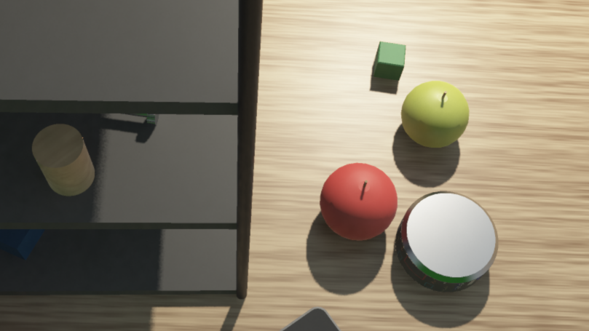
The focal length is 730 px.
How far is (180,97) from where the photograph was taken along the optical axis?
34.5 cm

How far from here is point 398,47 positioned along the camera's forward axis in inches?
28.47

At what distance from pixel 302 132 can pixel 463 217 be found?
0.565 feet

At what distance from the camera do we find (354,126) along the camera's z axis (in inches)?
27.96

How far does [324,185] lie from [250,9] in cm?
36.9

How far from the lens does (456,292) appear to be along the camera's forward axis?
0.643 metres

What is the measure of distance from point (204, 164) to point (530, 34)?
1.442 feet

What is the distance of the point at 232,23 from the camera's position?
36.6 centimetres

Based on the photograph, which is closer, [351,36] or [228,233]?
[228,233]

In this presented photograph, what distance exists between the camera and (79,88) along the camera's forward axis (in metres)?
0.343

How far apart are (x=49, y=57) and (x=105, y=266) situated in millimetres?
304

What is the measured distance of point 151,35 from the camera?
360 mm

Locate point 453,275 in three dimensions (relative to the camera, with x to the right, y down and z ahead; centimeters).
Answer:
(13.3, 9.2, 61.2)

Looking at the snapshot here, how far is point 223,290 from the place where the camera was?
24.29 inches

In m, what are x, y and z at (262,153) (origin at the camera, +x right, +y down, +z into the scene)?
(-0.030, -0.012, 0.690)

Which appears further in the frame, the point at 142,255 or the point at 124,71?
the point at 142,255
